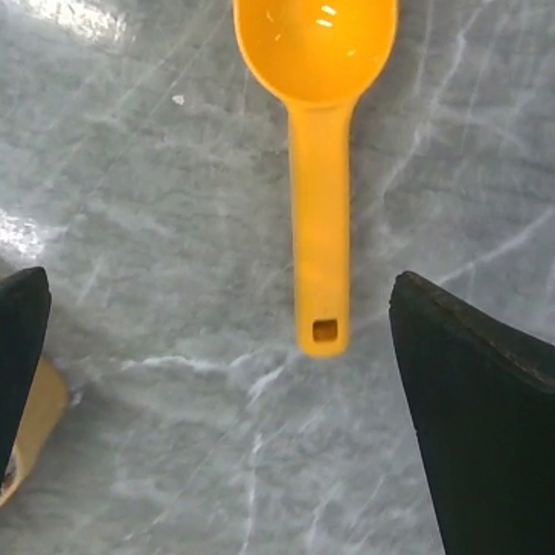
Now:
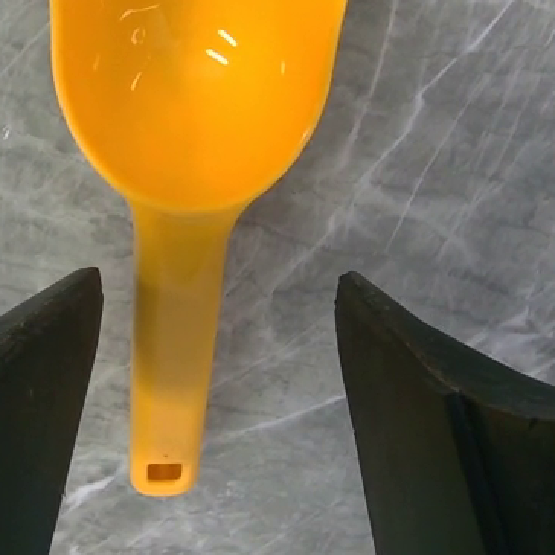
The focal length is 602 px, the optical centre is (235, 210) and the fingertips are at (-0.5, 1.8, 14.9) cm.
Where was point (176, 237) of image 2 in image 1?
[316, 124]
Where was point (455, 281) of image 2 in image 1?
[517, 169]
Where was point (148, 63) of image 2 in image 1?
[285, 27]
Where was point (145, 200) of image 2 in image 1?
[293, 100]
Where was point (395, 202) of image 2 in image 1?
[459, 114]
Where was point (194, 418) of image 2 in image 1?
[342, 277]
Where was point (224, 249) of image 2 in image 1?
[347, 132]
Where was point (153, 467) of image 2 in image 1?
[316, 325]
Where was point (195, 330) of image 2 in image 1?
[335, 199]
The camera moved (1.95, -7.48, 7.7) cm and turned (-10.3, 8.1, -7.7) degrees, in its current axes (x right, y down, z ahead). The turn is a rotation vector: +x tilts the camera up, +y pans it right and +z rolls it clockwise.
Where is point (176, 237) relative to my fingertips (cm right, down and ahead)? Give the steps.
Match in image 1: (316, 124)
Lens distortion: small
With the camera's turn undone = (316, 124) rotated by (10.3, -8.1, 7.7) degrees = (251, 18)
Shift in y = 18 - 237 = -219 px
Pixels from centre = 18 - 210 = -192 px
Depth = (focal length · move down - pixels from centre · move ahead) / shift = (602 · (-7.48) - (-192) · 7.7) / (-219) = (-4502.96 - (-1478.4)) / (-219) = -3024.56 / (-219) = 13.8 cm
Right of the camera = (x - centre x) · depth / focal length = (176 - 235) · 13.8 / 602 = -1.4 cm
Down from the camera = (y - centre y) · depth / focal length = (237 - 210) · 13.8 / 602 = 0.6 cm
Offset = (right, down, depth) - fingertips = (-1.4, 0.6, 13.8) - (-0.5, 1.8, 14.9) = (-0.9, -1.2, -1.1) cm
Between the fingers? maybe
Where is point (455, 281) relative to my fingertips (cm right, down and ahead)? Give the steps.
Match in image 1: (517, 169)
Lens distortion: small
With the camera's turn undone = (517, 169) rotated by (10.3, -8.1, 7.7) degrees = (434, 95)
Shift in y = 95 - 281 = -186 px
Pixels from centre = 95 - 210 = -115 px
Depth = (focal length · move down - pixels from centre · move ahead) / shift = (602 · (-7.48) - (-115) · 7.7) / (-186) = (-4502.96 - (-885.5)) / (-186) = -3617.46 / (-186) = 19.4 cm
Right of the camera = (x - centre x) · depth / focal length = (455 - 235) · 19.4 / 602 = 7.1 cm
Down from the camera = (y - centre y) · depth / focal length = (281 - 210) · 19.4 / 602 = 2.3 cm
Offset = (right, down, depth) - fingertips = (7.1, 2.3, 19.4) - (-0.5, 1.8, 14.9) = (7.6, 0.5, 4.5) cm
Between the fingers? no
